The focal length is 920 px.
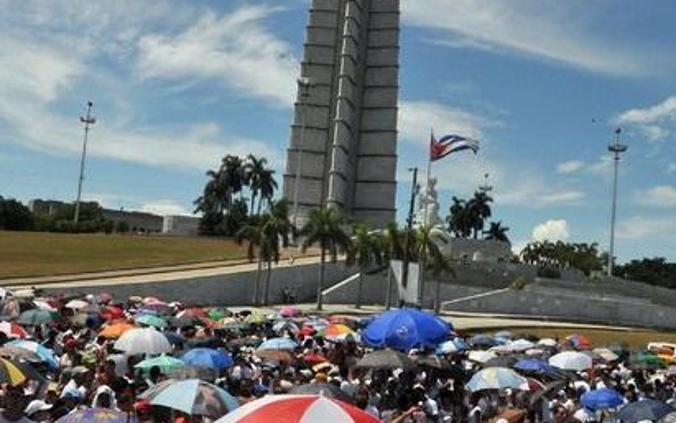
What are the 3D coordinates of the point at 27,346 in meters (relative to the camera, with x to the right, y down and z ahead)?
(-4.84, 2.10, 13.91)

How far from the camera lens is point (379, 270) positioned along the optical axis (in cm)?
7001

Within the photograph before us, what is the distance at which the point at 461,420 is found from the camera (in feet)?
51.5

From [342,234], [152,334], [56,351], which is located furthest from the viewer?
[342,234]

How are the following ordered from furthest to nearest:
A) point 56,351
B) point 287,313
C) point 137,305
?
point 287,313
point 137,305
point 56,351

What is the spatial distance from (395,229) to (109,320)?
36.4 m

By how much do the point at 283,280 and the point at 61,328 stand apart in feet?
148

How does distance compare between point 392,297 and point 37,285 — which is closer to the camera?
point 37,285

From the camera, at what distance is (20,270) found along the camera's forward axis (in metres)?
60.3

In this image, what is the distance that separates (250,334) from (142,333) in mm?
13086

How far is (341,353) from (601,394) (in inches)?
286

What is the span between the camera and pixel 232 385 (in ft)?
45.4

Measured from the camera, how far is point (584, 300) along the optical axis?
72.9 metres

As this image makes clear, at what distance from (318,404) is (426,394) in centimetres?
995

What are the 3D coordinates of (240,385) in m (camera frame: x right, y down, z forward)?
(-1.46, 2.63, 13.74)

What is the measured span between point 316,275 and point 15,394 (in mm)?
61687

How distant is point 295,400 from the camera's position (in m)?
6.78

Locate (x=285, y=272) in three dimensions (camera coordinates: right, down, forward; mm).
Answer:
(-3869, 4474, 67295)

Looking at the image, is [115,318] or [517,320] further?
[517,320]

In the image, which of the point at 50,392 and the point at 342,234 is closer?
the point at 50,392

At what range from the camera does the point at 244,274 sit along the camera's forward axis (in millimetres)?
62828

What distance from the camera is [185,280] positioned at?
57287 mm

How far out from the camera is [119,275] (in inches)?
2297
